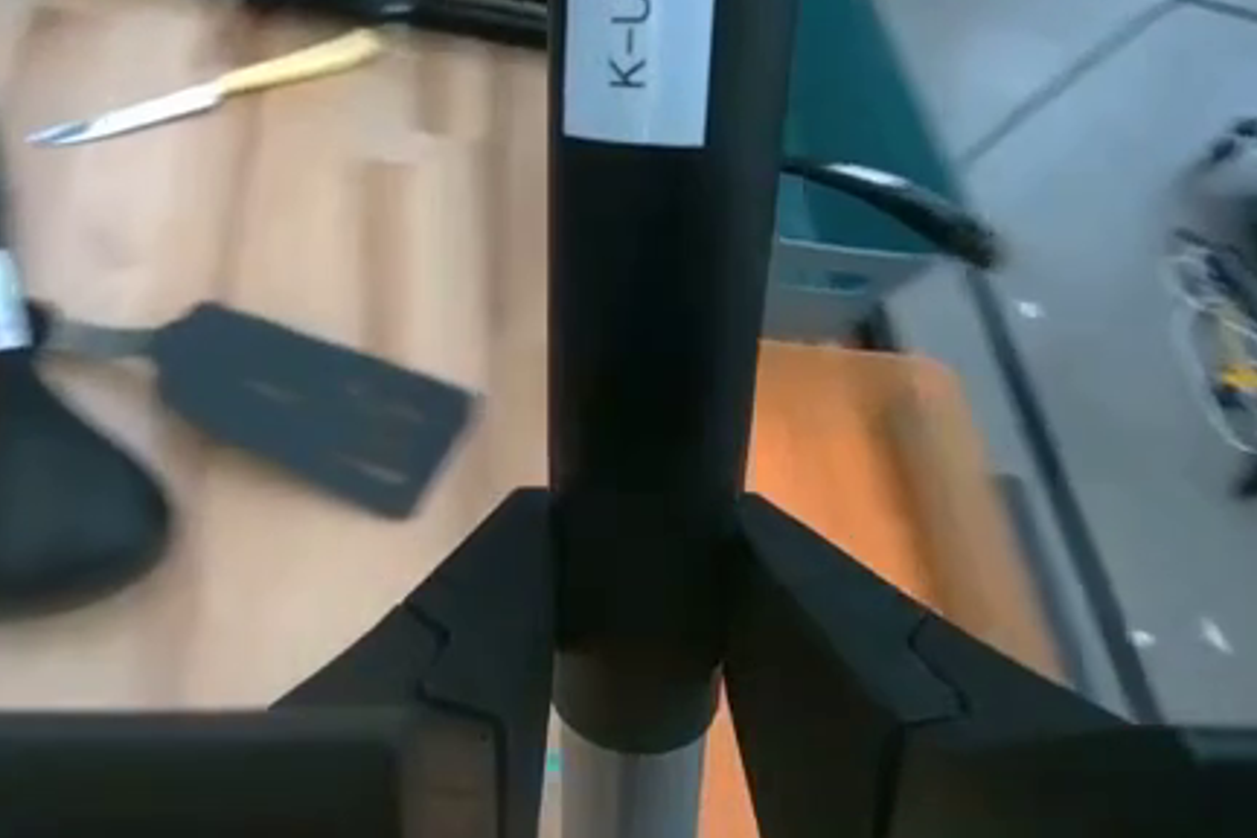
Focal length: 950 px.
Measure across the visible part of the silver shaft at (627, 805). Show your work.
Physical size ≈ 1.6 cm
Endpoints: (563, 805), (696, 805)
Size in pixels = 696 - 563 = 133 px
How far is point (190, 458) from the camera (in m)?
0.443
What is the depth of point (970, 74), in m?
2.491
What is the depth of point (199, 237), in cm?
51.0
